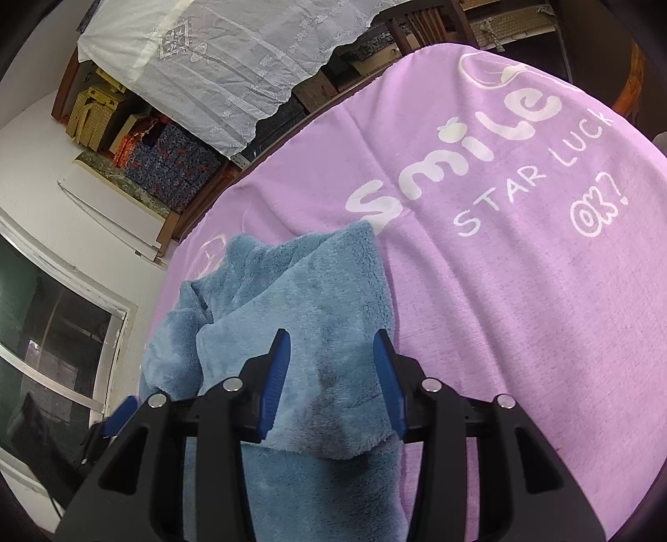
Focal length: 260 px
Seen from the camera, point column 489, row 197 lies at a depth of 14.5 centimetres.
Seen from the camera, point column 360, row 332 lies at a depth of 14.2 centimetres.
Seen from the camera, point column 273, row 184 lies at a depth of 36.3 centimetres.
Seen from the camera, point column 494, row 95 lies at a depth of 17.6 centimetres.
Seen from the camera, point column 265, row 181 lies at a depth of 38.4 centimetres.
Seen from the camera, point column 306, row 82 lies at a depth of 86.7 centimetres.
